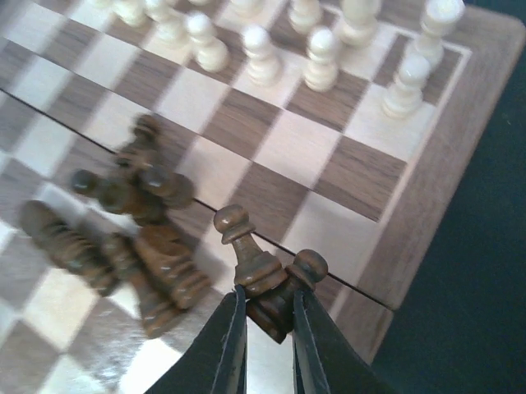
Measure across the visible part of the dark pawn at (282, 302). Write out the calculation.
Physical size ≈ 2.6 cm
Edges: (260, 327), (324, 259)
Apparent size = √((324 − 260)² + (327 − 259)²) = 93 px
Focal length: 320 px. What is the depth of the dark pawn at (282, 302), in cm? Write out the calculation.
Distance = focal length × physical size / apparent size = 320 × 2.6 / 93 = 8.9 cm
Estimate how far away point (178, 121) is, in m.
0.161
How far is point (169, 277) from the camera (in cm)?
12.5
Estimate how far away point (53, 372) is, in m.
0.140
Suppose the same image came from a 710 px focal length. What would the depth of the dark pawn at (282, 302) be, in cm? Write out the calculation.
Distance = focal length × physical size / apparent size = 710 × 2.6 / 93 = 19.8 cm
